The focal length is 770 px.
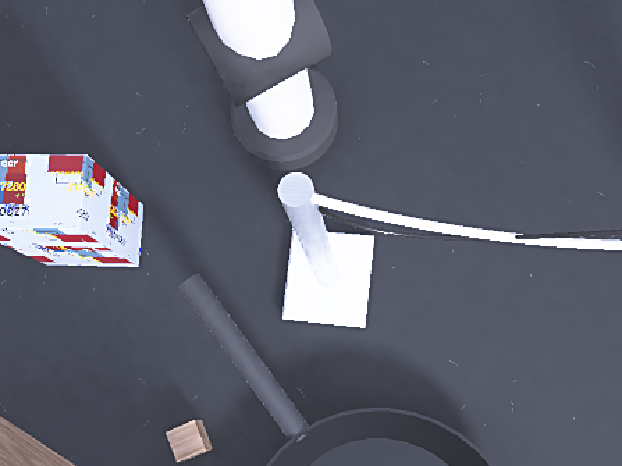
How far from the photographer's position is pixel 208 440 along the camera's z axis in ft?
2.328

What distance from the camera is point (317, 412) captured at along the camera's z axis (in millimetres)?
712

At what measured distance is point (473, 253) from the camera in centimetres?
73.5

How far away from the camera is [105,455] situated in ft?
2.362

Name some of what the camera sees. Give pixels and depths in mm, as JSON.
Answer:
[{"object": "box", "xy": [56, 209], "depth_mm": 616}, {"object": "block", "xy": [188, 440], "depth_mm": 688}]

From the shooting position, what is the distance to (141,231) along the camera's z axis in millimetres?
768

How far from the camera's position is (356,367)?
719 millimetres

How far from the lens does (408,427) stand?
0.677 m

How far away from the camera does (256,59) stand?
57.5 cm
